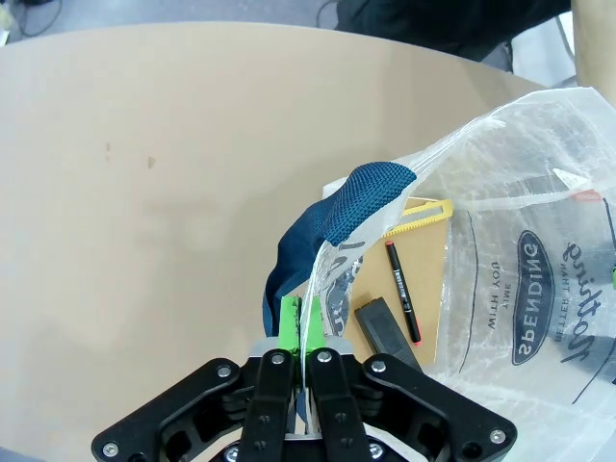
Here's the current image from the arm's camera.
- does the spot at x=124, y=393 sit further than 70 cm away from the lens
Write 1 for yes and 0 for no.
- 0
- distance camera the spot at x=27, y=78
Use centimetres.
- 32.0 cm
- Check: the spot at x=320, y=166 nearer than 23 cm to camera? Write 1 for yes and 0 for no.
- 0
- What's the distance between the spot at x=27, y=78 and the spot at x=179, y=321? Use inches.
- 15.2 in
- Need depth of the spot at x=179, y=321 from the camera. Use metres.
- 0.364 m
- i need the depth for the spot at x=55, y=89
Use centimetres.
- 33.1 cm
